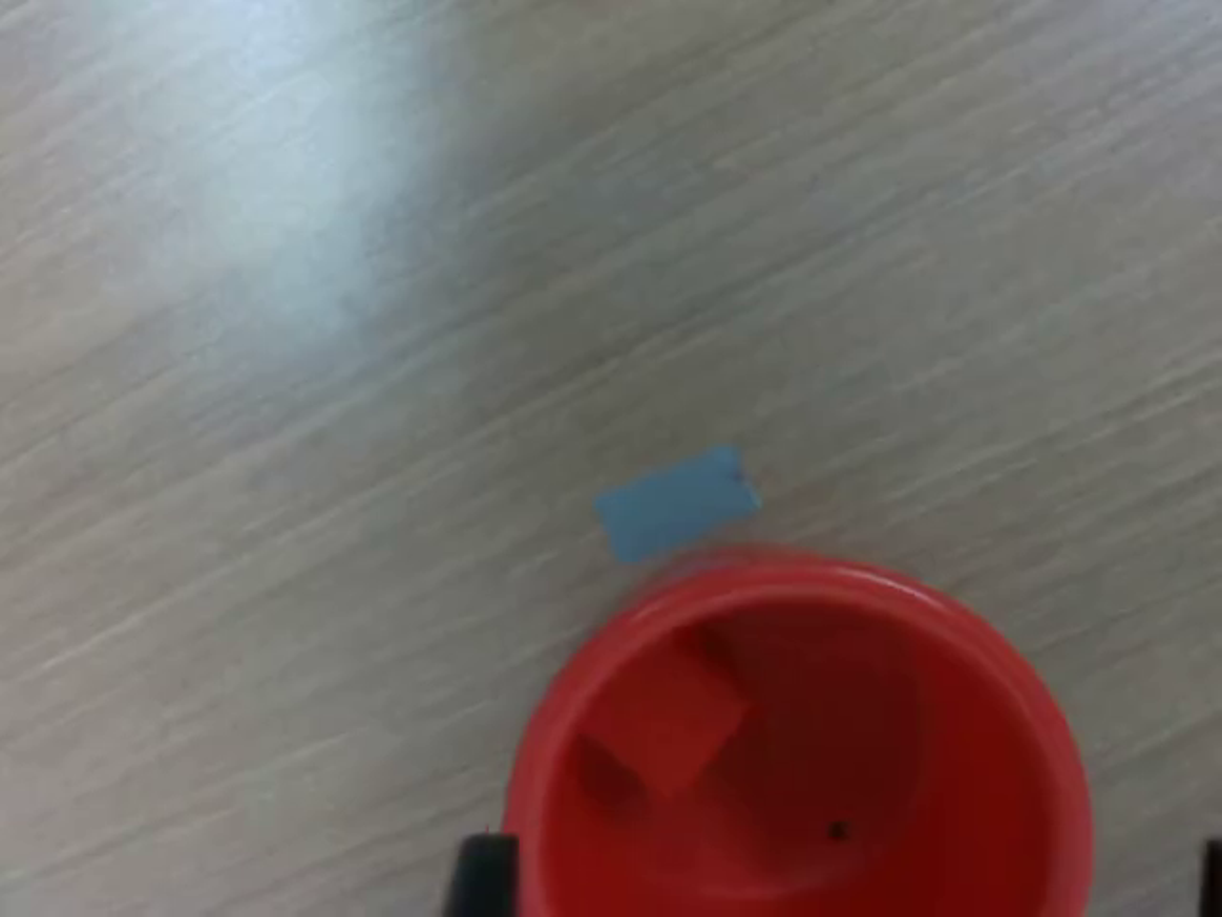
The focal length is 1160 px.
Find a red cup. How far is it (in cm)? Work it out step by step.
Pixel: (1022, 669)
Edges: (526, 732), (1070, 732)
Apparent size = 1070 - 526 = 544 px
True size ~ 8.7 cm
Depth = focal length * true size / apparent size = 1160 * 8.7 / 544 = 18.6 cm
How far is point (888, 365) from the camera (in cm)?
25.6
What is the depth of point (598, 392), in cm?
25.8
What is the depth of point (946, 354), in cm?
25.6
